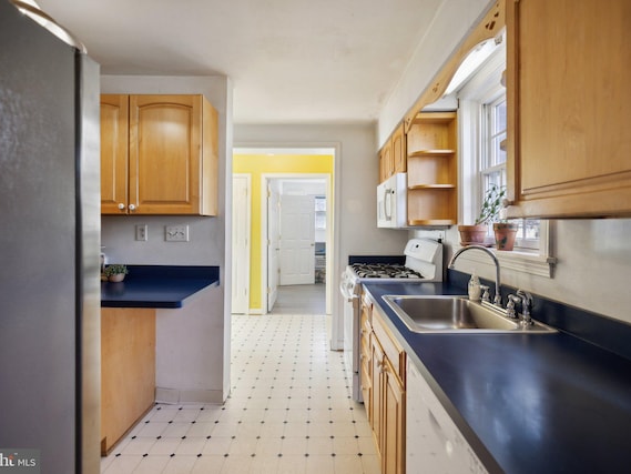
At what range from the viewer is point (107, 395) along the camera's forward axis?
1.87 metres

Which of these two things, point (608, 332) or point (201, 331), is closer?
point (608, 332)

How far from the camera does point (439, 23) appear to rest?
161 cm

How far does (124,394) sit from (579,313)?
2361 millimetres

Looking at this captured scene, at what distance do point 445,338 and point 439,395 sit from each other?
0.38 m

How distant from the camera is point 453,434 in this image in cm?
73

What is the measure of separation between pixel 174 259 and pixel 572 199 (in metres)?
2.32

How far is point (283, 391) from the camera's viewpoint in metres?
2.54

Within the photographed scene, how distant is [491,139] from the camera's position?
6.83 ft

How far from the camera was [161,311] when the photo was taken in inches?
96.0

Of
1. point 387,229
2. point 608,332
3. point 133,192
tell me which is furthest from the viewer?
point 387,229

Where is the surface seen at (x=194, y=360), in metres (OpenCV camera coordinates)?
(-0.87, 0.88, 2.40)

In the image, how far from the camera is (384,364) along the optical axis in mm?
1521

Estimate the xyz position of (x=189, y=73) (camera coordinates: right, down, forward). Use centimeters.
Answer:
(-89, -115, 235)

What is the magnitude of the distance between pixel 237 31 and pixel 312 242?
551cm

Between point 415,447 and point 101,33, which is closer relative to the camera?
point 415,447

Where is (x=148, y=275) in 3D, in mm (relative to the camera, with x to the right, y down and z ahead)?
(-1210, 281, 2415)

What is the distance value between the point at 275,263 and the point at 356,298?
339cm

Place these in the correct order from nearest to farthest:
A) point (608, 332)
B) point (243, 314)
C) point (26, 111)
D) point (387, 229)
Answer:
point (26, 111) → point (608, 332) → point (387, 229) → point (243, 314)

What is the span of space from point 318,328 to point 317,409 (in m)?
1.88

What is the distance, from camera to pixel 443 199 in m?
2.40

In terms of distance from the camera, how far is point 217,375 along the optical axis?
2.38 m

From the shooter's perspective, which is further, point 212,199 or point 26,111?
point 212,199
